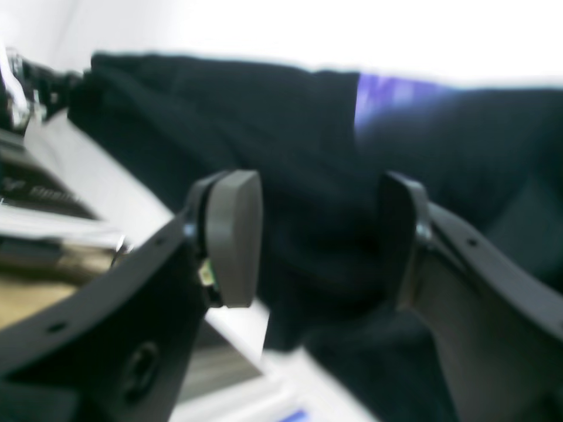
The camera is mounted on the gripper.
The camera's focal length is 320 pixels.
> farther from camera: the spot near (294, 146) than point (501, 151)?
Yes.
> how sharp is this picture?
pretty blurry all over
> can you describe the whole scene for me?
two dark gripper fingers reach in from the bottom corners over a crumpled black piece of fabric on a white surface. there's a bluish-purple patch near the top right and a bit of blue near the bottom. off to the left, past the edge of the surface, there are some blurry dark and yellowish things.
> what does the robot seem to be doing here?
it looks like it's handling or getting ready to grab a piece of dark fabric.
